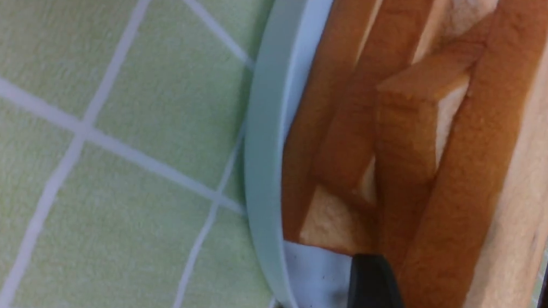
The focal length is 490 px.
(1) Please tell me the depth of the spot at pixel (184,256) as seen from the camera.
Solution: 0.133 m
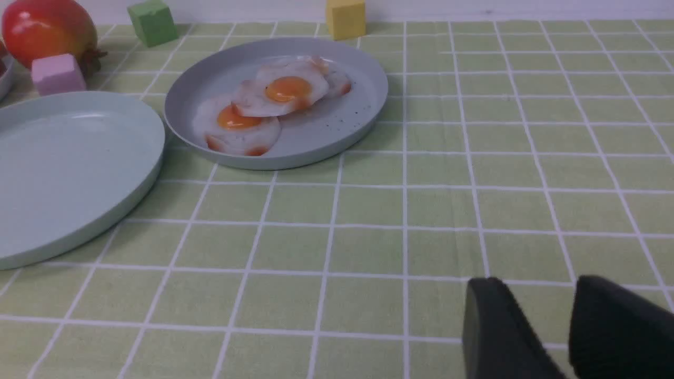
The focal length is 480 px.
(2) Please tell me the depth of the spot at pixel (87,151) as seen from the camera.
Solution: 0.382 m
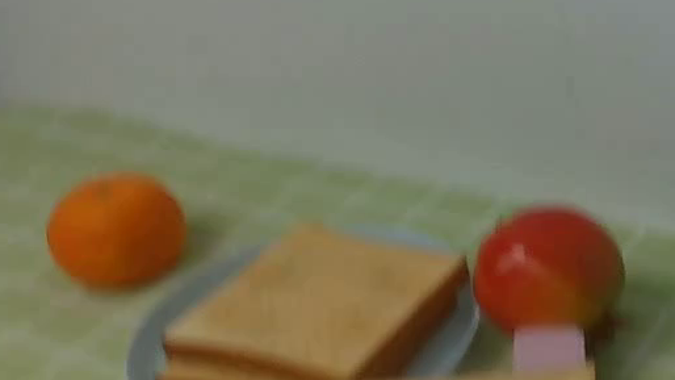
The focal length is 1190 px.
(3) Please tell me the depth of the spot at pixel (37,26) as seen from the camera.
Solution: 0.956 m
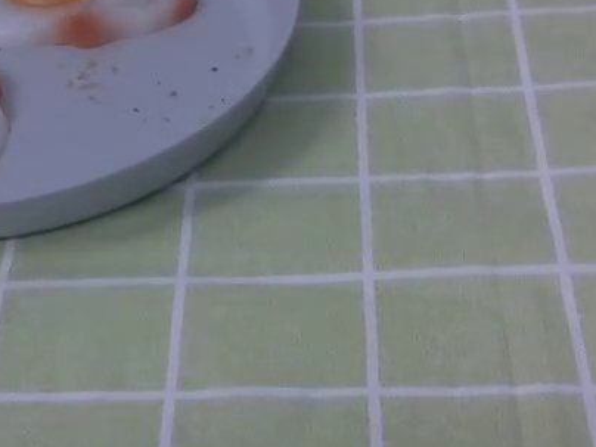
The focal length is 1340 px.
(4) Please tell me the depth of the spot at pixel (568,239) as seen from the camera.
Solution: 0.352 m
